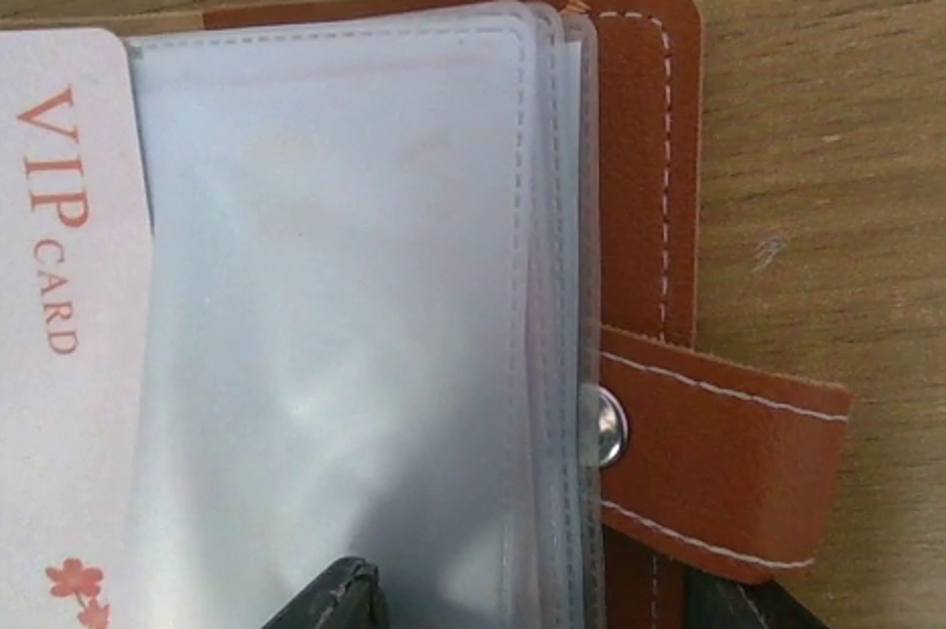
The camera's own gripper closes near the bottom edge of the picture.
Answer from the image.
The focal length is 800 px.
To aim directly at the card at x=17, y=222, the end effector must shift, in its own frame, up.
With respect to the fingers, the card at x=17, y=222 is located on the left.
